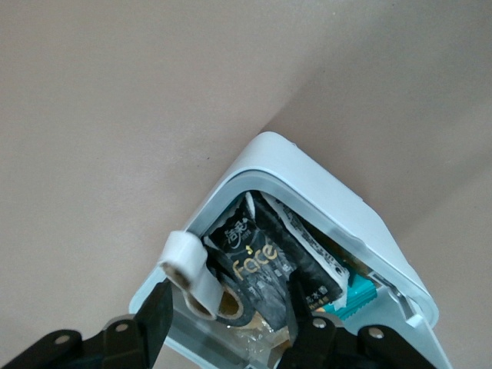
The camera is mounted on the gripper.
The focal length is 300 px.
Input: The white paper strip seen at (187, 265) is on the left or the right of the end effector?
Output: Left
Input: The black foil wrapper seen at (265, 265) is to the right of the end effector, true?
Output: Yes
